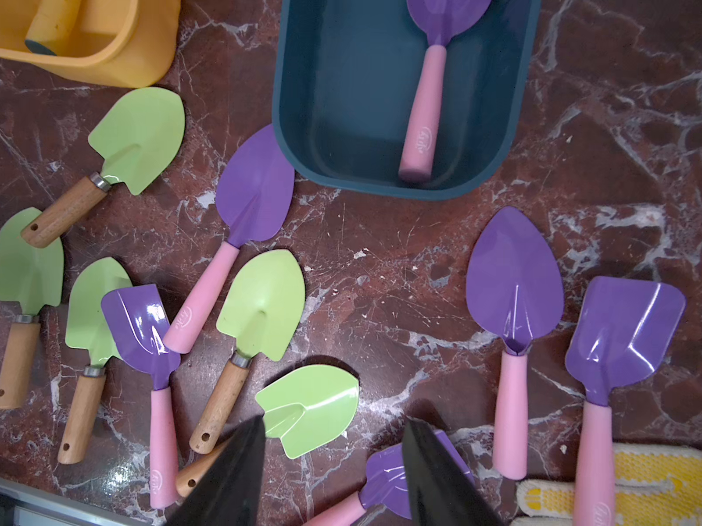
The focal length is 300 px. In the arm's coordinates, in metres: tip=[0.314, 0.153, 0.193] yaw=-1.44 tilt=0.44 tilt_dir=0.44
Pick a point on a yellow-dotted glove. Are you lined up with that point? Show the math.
Yellow-dotted glove: at (676, 485)
Where the gripper would land: (362, 312)
Gap right in the picture ≈ 0.265 m
Gap up in the picture ≈ -0.128 m
Picture right, in the arm's axes = (cos(yaw), sin(yaw)) = (cos(-1.44), sin(-1.44)) = (0.130, -0.991)
Picture up, in the arm's axes = (-sin(yaw), cos(yaw)) = (0.991, 0.130)
Move = gap right · picture right + gap up · picture up = 0.265 · (0.130, -0.991) + (-0.128) · (0.991, 0.130) = (-0.092, -0.279) m
Goal = tip + move = (0.314, 0.153) + (-0.092, -0.279) = (0.222, -0.126) m
Distance to move = √((-0.092)² + (-0.279)²) = 0.294 m
Lined up (within 0.02 m)? 0.294 ≥ 0.02, so no
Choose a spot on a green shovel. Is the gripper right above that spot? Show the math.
Green shovel: at (103, 276)
Where the gripper would land: (362, 312)
Gap right in the picture ≈ -0.267 m
Gap up in the picture ≈ 0.028 m
Picture right, in the arm's axes = (cos(yaw), sin(yaw)) = (cos(-1.44), sin(-1.44)) = (0.130, -0.991)
Picture up, in the arm's axes = (-sin(yaw), cos(yaw)) = (0.991, 0.130)
Move = gap right · picture right + gap up · picture up = -0.267 · (0.130, -0.991) + 0.028 · (0.991, 0.130) = (-0.007, 0.268) m
Goal = tip + move = (0.314, 0.153) + (-0.007, 0.268) = (0.307, 0.421) m
Distance to move = √((-0.007)² + 0.268²) = 0.268 m
Lined up (within 0.02 m)? 0.268 ≥ 0.02, so no
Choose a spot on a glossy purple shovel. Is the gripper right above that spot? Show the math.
Glossy purple shovel: at (132, 307)
Where the gripper would land: (362, 312)
Gap right in the picture ≈ -0.222 m
Gap up in the picture ≈ 0.002 m
Picture right, in the arm's axes = (cos(yaw), sin(yaw)) = (cos(-1.44), sin(-1.44)) = (0.130, -0.991)
Picture up, in the arm's axes = (-sin(yaw), cos(yaw)) = (0.991, 0.130)
Move = gap right · picture right + gap up · picture up = -0.222 · (0.130, -0.991) + 0.002 · (0.991, 0.130) = (-0.027, 0.220) m
Goal = tip + move = (0.314, 0.153) + (-0.027, 0.220) = (0.287, 0.373) m
Distance to move = √((-0.027)² + 0.220²) = 0.222 m
Lined up (within 0.02 m)? 0.222 ≥ 0.02, so no
